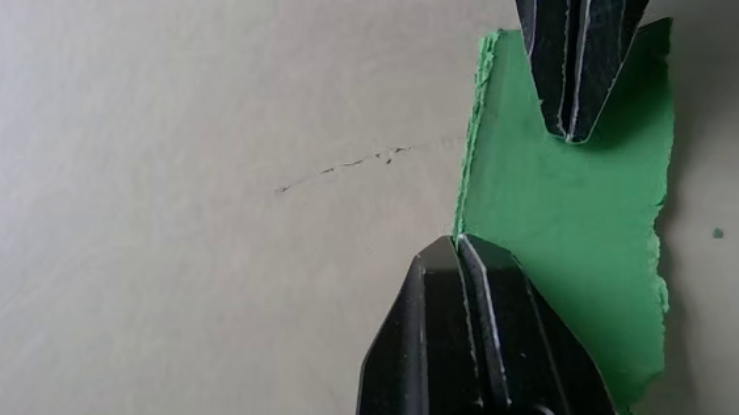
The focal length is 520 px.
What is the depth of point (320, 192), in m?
0.117
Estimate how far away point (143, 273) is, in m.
0.115
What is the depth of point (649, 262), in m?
0.098
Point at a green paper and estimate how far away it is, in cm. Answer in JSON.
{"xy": [572, 209], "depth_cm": 10.4}
